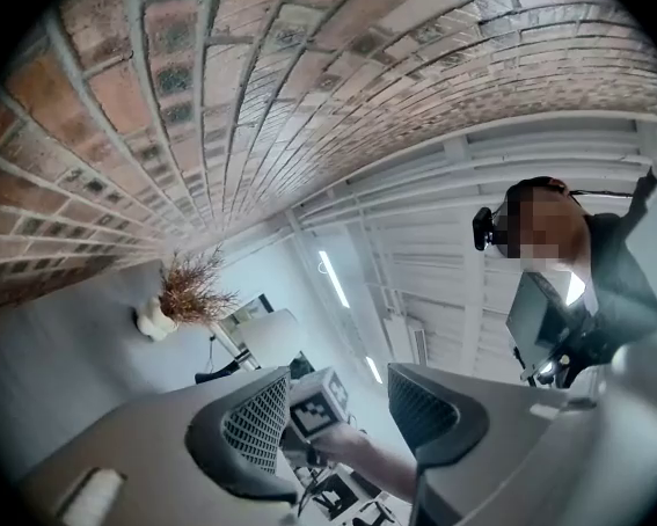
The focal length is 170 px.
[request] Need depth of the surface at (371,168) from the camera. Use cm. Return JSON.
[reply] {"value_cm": 207.9}
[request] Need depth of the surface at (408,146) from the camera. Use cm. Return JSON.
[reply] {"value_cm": 108.5}
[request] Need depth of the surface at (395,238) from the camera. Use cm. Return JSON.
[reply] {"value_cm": 232.4}
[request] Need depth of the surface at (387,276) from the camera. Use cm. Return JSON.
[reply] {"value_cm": 252.7}
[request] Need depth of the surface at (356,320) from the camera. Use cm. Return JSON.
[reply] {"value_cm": 398.8}
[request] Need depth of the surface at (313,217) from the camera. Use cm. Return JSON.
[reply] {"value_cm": 307.8}
